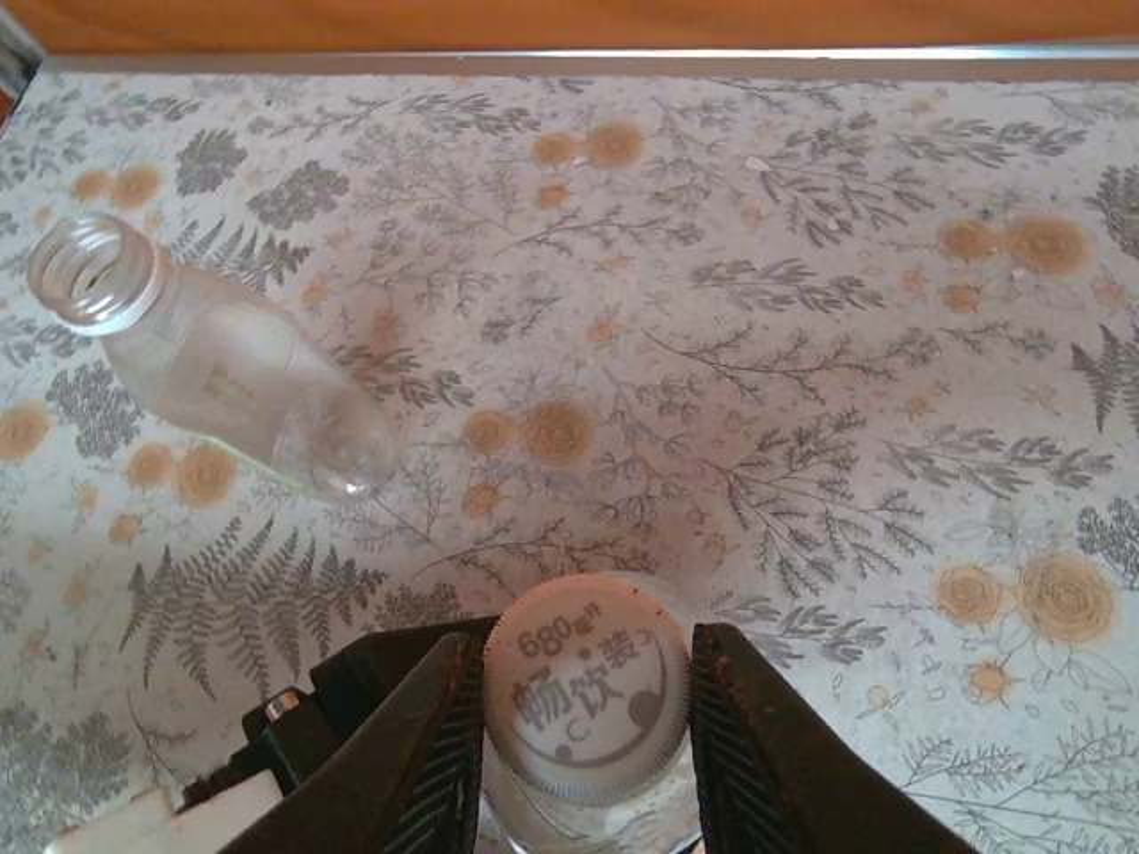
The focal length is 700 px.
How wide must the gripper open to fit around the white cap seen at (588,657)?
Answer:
Just about 2.7 cm.
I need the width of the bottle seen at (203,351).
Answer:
It's about 6.1 cm across.
